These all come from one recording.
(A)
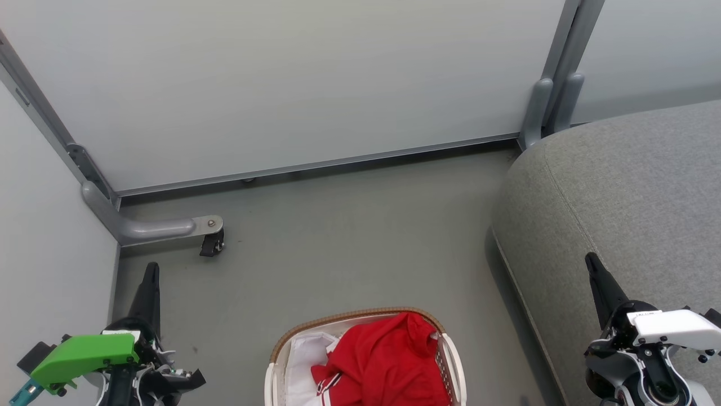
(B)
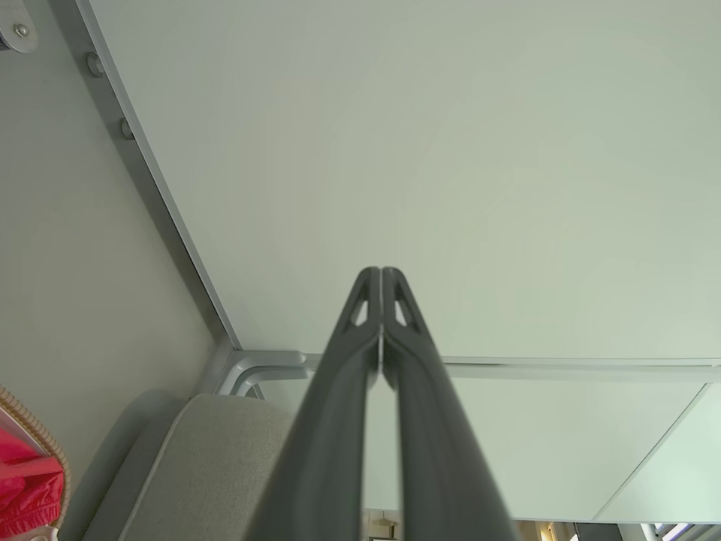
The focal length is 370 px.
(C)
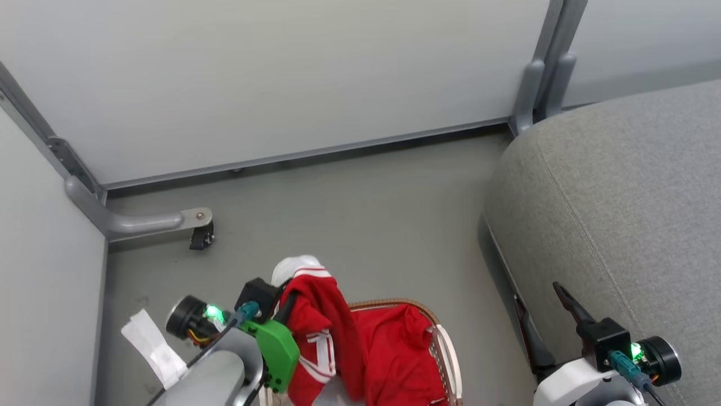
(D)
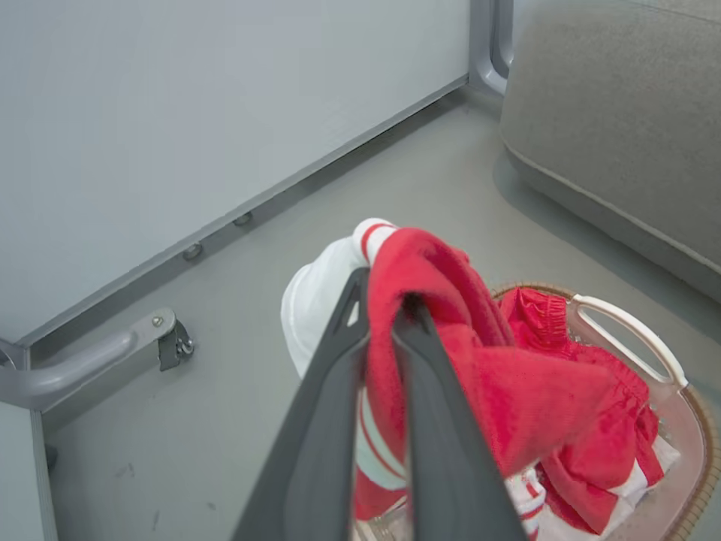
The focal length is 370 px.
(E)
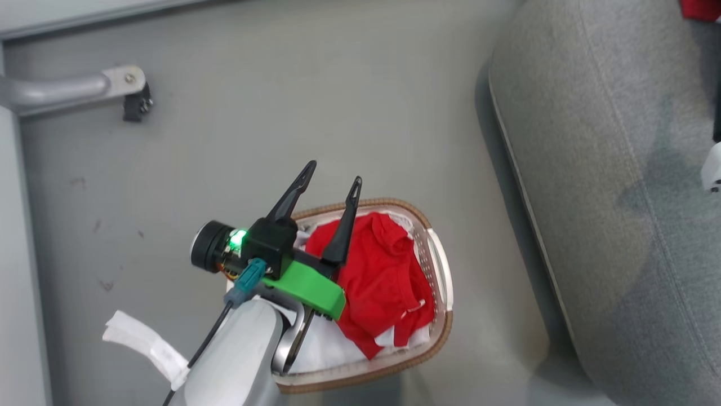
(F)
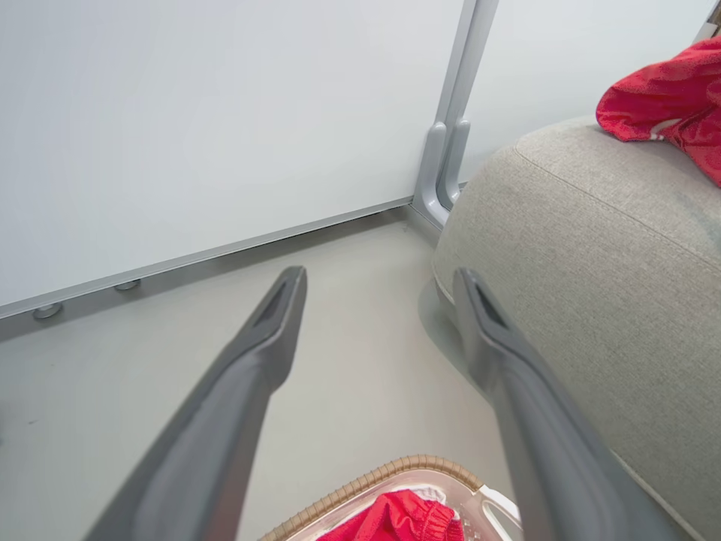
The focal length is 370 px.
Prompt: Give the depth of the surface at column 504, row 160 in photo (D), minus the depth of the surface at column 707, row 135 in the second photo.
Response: 0.226 m

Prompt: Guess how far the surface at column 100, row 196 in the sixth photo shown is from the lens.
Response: approximately 0.446 m

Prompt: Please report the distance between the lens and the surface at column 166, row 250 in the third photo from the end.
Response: approximately 0.618 m

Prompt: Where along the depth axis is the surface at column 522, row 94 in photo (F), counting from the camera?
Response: approximately 0.783 m

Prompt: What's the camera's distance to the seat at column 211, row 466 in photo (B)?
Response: approximately 0.575 m

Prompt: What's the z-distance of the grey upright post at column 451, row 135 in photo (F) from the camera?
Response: approximately 0.732 m

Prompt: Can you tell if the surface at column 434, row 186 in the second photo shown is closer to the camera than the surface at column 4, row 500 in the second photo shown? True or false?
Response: false

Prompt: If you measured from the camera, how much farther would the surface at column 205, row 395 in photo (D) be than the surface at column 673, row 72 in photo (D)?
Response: approximately 0.229 m

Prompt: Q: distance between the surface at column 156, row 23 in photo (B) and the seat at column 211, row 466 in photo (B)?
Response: approximately 0.655 m

